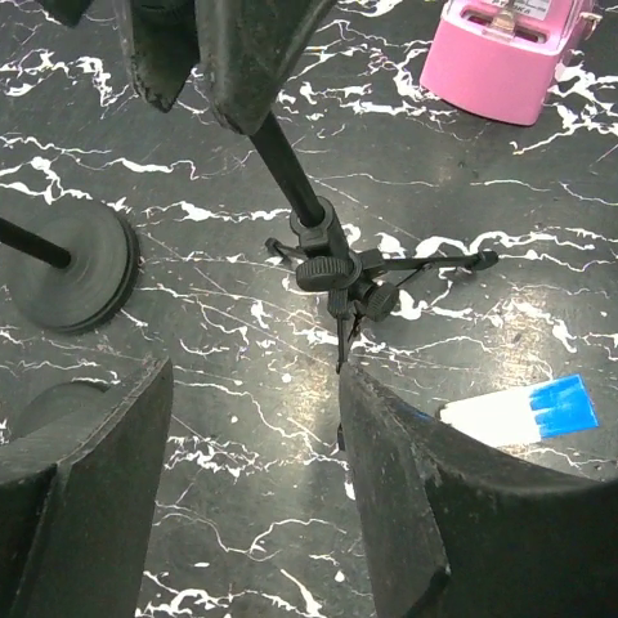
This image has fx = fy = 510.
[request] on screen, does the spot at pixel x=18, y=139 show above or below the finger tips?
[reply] Above.
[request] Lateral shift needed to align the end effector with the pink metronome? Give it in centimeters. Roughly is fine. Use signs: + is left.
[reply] -16
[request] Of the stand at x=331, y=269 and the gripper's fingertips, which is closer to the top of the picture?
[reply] The stand at x=331, y=269.
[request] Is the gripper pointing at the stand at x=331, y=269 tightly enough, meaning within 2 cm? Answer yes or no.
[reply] No.
